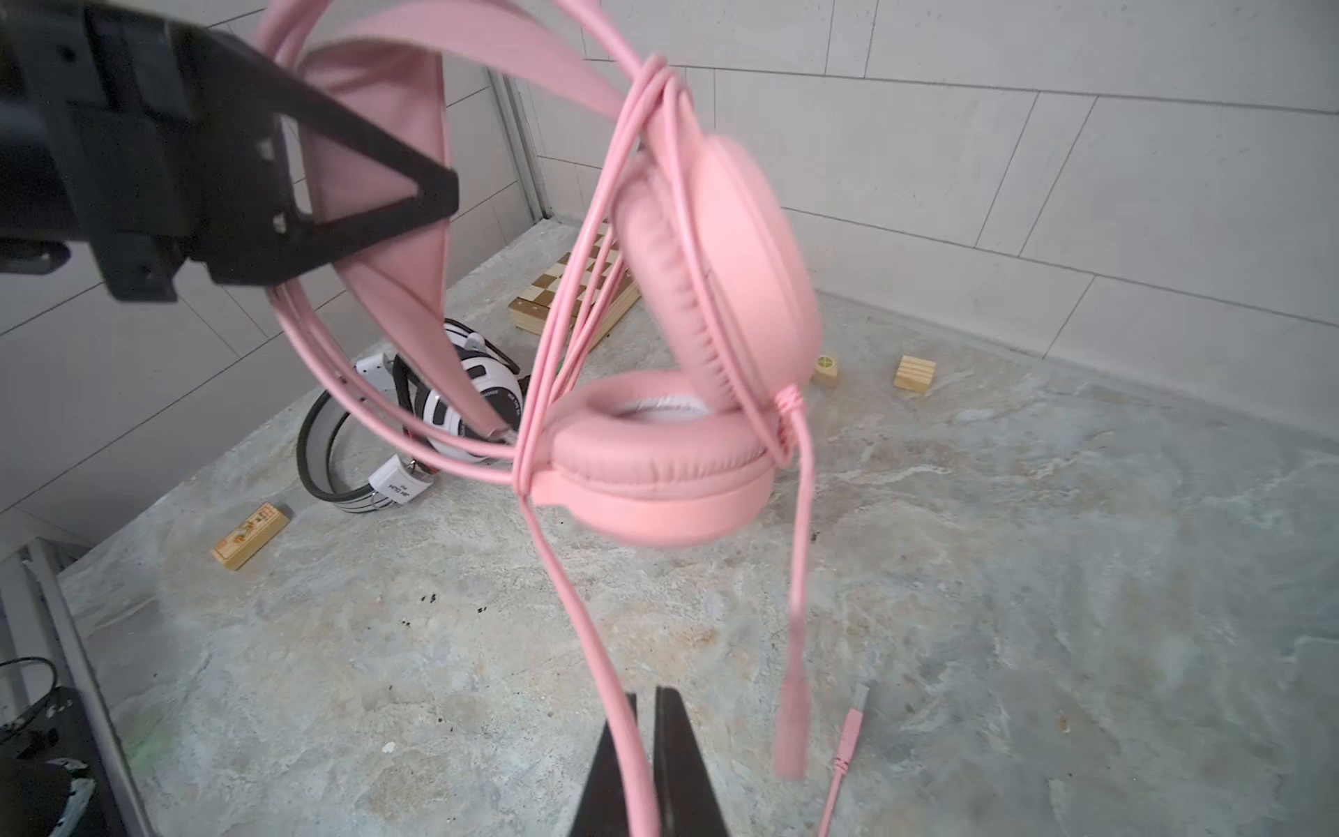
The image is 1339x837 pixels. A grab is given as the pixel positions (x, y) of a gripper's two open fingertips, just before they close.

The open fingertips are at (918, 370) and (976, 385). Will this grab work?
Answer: No

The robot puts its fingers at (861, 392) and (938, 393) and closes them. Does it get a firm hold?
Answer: No

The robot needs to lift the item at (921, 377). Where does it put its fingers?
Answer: [[885, 370], [941, 386]]

